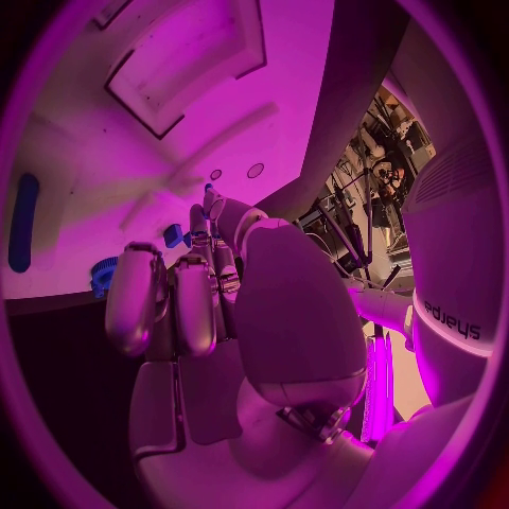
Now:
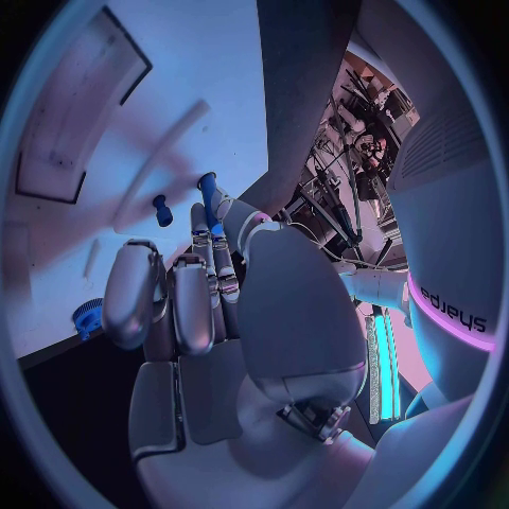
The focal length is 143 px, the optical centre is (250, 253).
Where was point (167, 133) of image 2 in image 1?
[240, 117]
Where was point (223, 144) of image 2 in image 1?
[274, 143]
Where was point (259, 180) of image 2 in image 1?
[289, 184]
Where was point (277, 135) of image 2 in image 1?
[313, 146]
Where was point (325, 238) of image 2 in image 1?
[337, 253]
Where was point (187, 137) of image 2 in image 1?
[253, 127]
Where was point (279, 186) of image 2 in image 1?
[302, 194]
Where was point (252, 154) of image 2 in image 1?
[292, 158]
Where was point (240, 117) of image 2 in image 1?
[292, 124]
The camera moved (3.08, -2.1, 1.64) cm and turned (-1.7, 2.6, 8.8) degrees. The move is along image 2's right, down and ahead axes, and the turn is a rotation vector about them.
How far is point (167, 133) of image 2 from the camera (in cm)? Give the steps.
Match in image 1: (240, 117)
Lens distortion: too large to triangulate
Estimated depth ~ 7.3 cm
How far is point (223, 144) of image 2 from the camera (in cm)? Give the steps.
Match in image 1: (274, 143)
Lens distortion: too large to triangulate
Estimated depth ~ 12.0 cm
